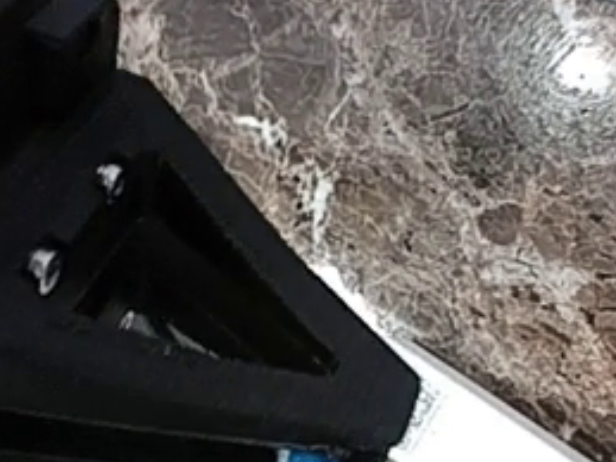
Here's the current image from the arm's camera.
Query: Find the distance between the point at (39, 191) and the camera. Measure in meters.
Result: 0.122 meters
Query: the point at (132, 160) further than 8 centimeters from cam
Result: yes
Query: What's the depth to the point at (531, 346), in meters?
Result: 0.275 meters
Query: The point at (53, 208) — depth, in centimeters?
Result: 12.2 centimeters
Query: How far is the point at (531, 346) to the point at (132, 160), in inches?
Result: 7.2 inches
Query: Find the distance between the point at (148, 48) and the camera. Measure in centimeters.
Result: 40.9 centimeters
